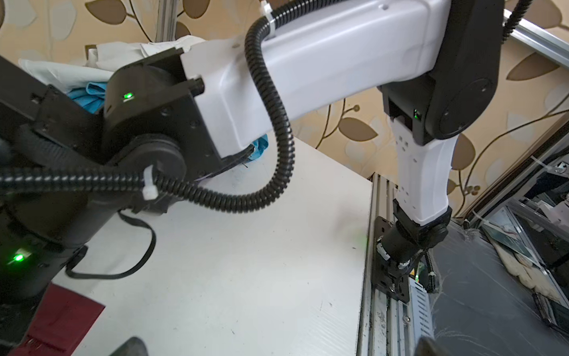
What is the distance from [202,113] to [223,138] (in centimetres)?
2.0

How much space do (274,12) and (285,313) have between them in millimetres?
323

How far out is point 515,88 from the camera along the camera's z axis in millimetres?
622

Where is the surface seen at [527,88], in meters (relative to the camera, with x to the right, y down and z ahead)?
(0.540, -0.184, 0.614)

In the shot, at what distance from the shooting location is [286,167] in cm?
14.3

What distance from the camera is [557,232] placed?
3.399ft

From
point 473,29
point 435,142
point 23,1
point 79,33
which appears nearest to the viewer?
point 473,29

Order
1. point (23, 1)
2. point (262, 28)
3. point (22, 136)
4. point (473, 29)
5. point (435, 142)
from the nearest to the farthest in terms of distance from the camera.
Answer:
point (22, 136)
point (262, 28)
point (473, 29)
point (435, 142)
point (23, 1)

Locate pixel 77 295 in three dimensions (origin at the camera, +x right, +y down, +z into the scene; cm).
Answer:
(-22.1, 11.8, 27.5)

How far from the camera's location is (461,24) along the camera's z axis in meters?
0.205

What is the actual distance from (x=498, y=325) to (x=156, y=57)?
0.687 m

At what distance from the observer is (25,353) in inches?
8.97

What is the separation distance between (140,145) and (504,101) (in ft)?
2.556

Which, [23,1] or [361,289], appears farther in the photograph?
[23,1]

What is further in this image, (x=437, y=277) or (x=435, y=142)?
(x=437, y=277)

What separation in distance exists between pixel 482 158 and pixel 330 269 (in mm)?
535

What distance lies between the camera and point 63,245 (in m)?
0.178

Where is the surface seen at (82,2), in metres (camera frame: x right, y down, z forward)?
(-0.413, -0.332, 0.569)

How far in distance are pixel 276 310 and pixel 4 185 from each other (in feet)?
1.027

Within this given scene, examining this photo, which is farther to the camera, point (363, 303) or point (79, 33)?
point (79, 33)

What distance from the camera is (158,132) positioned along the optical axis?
0.164m

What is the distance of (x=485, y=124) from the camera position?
666 millimetres

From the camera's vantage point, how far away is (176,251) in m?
0.359
